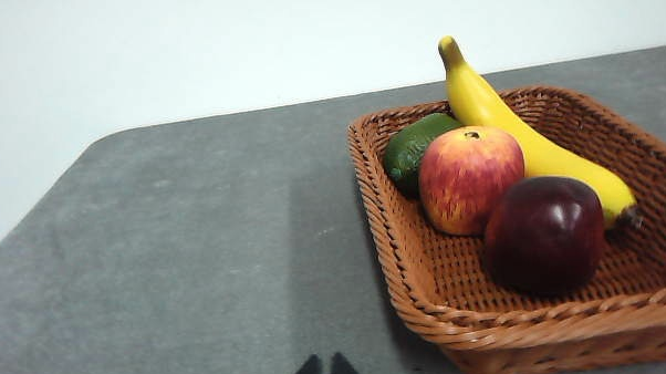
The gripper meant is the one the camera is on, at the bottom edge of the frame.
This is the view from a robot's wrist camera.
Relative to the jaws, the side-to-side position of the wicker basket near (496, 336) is 0.068 m to the right.
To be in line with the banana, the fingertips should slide 0.147 m to the right.
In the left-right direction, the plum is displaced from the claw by 0.115 m to the right.
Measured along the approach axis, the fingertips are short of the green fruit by 0.280 m.
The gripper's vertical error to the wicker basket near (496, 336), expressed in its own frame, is 0.034 m down.
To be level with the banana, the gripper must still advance 0.269 m.
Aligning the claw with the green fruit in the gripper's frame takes 0.064 m to the right and 0.008 m up.
